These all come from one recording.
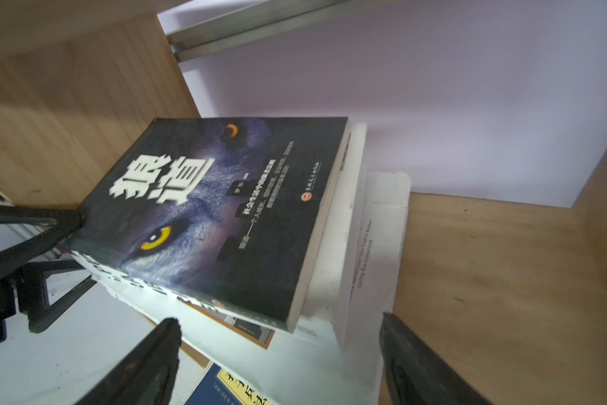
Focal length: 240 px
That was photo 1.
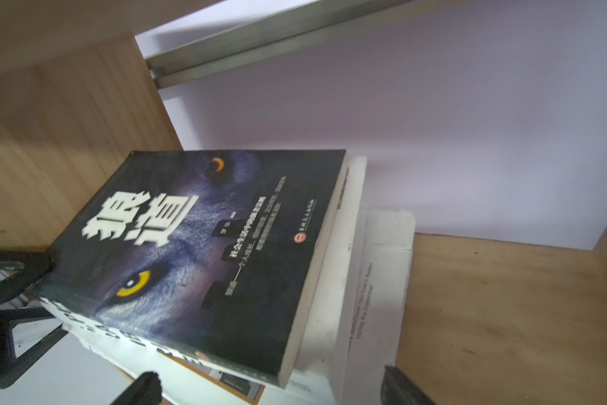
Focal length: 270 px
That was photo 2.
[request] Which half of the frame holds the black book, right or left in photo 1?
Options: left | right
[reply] left
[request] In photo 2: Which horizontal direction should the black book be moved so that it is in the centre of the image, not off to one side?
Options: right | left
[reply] right
